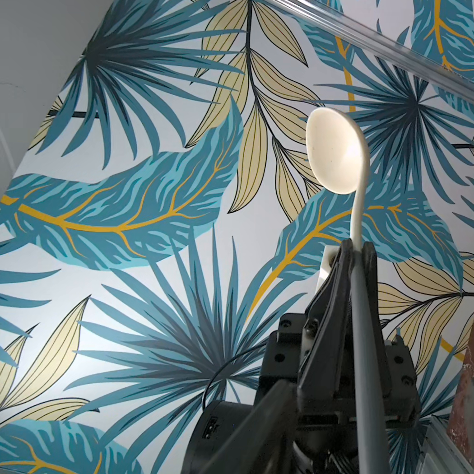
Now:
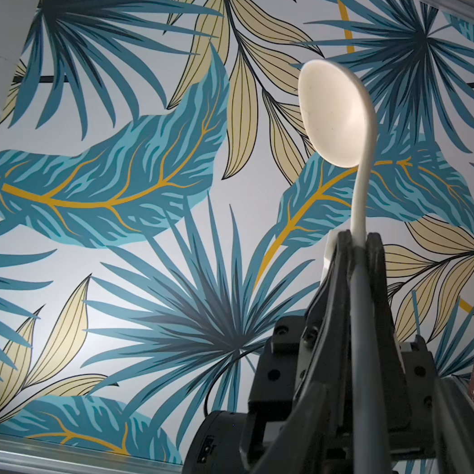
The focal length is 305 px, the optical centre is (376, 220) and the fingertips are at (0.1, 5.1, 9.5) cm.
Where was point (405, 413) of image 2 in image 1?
[387, 385]
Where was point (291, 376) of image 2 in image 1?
[295, 357]
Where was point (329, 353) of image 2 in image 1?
[332, 330]
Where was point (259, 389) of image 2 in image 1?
[268, 368]
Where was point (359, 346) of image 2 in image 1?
[359, 324]
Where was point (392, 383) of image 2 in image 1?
[381, 361]
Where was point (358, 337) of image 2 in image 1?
[358, 317]
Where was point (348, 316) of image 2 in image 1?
[349, 301]
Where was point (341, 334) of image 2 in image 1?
[342, 316]
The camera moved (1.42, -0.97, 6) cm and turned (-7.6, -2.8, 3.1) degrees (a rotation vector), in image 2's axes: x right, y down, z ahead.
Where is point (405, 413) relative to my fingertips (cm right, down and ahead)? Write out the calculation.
Match in image 1: (387, 385)
Lens distortion: small
With the camera's turn undone = (387, 385) rotated by (7.6, 2.8, -3.1) degrees = (408, 335)
Disparity in y = 335 - 413 = -78 px
Pixels from centre = 335 - 220 = 115 px
Depth = (focal length * move down - pixels from centre * move ahead) / disparity = (305 * (-0.97) - 115 * 6) / (-78) = (-295.85 - 690) / (-78) = -985.85 / (-78) = 12.6 cm
Right of the camera ~ 1.2 cm
Down from the camera ~ 7.5 cm
From the fingertips = (right, down, depth) - fingertips = (1.2, 7.5, 12.6) - (0.1, 5.1, 9.5) = (1.1, 2.4, 3.1) cm
Between the fingers? no
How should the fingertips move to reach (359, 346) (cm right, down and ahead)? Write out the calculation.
Match in image 1: (359, 324)
Lens distortion: small
With the camera's turn undone = (359, 324) rotated by (7.6, 2.8, -3.1) degrees = (379, 281)
Disparity in y = 281 - 346 = -65 px
Pixels from centre = 281 - 220 = 61 px
Depth = (focal length * move down - pixels from centre * move ahead) / disparity = (305 * (-0.97) - 61 * 6) / (-65) = (-295.85 - 366) / (-65) = -661.85 / (-65) = 10.2 cm
Right of the camera ~ -0.6 cm
Down from the camera ~ 3.9 cm
From the fingertips = (right, down, depth) - fingertips = (-0.6, 3.9, 10.2) - (0.1, 5.1, 9.5) = (-0.7, -1.2, 0.7) cm
Between the fingers? maybe
